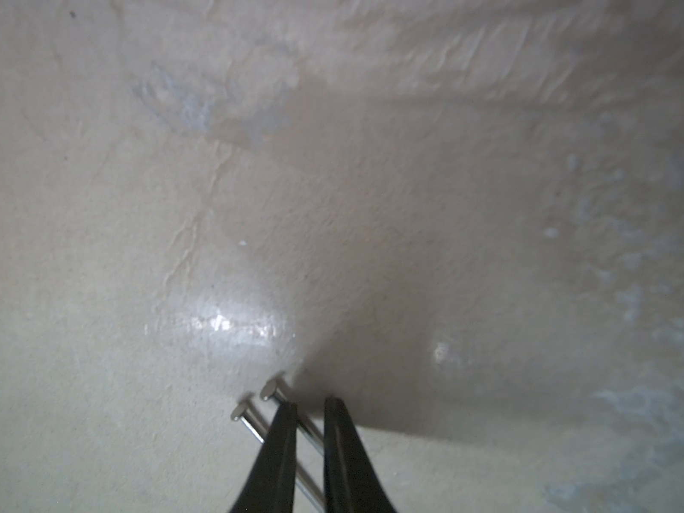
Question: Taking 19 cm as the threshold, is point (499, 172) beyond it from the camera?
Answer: no

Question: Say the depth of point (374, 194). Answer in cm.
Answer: Roughly 8.0 cm.

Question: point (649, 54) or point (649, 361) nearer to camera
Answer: Point (649, 54) is closer.

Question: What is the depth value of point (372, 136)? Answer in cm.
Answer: Point (372, 136) sits about 7.6 cm away.

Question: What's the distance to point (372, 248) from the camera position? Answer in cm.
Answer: About 8.5 cm.

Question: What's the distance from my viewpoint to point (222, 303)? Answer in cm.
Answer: I'd say 9.1 cm.

